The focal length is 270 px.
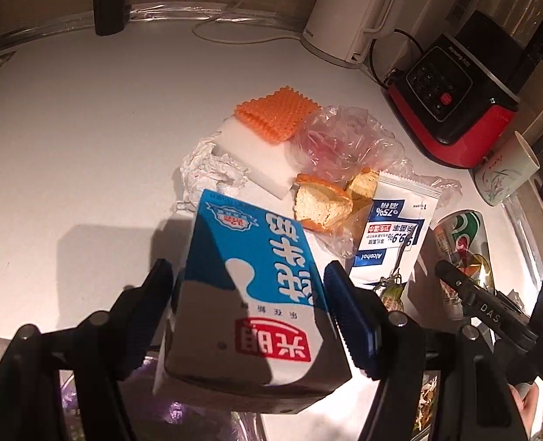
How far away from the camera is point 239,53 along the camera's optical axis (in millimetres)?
403

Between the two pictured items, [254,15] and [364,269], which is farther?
[254,15]

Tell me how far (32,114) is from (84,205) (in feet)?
0.630

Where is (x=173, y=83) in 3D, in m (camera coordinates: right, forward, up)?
(-0.133, 0.322, 0.190)

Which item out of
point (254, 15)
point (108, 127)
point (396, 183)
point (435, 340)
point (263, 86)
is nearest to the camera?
point (435, 340)

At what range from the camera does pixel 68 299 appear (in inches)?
6.70

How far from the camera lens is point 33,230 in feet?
0.596

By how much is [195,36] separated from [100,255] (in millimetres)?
431

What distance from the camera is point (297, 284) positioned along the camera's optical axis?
0.110 metres

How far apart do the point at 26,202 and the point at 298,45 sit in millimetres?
553

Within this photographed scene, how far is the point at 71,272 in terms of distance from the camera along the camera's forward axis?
18.1cm

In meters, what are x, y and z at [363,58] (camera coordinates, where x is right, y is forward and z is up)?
(0.204, 0.473, 0.336)

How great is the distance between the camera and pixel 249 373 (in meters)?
0.069

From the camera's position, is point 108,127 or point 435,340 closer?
point 435,340

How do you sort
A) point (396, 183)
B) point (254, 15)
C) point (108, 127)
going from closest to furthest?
1. point (396, 183)
2. point (108, 127)
3. point (254, 15)

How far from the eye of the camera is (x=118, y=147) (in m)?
0.251

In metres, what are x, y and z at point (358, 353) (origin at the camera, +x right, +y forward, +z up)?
(0.029, 0.078, -0.044)

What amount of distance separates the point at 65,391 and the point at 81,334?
0.159m

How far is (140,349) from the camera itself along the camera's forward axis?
0.239ft

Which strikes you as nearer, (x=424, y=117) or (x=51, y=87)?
(x=51, y=87)

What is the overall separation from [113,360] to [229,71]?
41.0 cm

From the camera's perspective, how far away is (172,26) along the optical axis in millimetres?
411

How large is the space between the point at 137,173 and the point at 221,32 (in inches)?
14.85
